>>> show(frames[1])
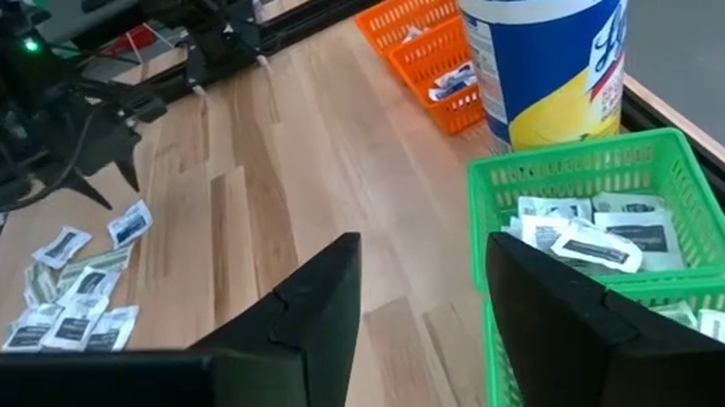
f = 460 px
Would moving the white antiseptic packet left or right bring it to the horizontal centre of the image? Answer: left
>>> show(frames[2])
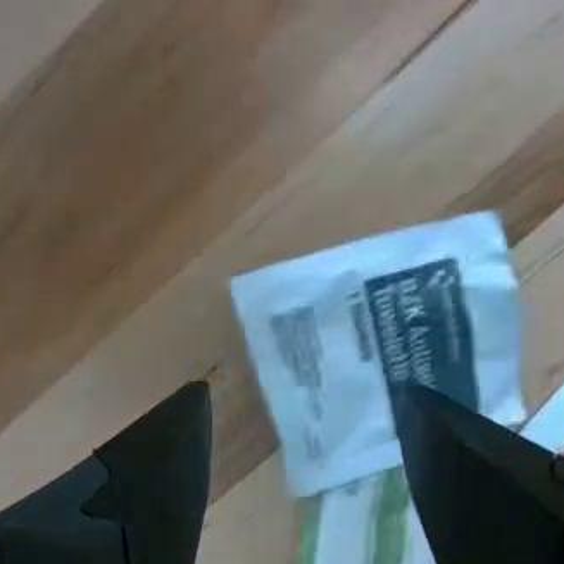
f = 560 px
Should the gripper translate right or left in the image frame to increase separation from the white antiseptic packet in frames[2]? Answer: left
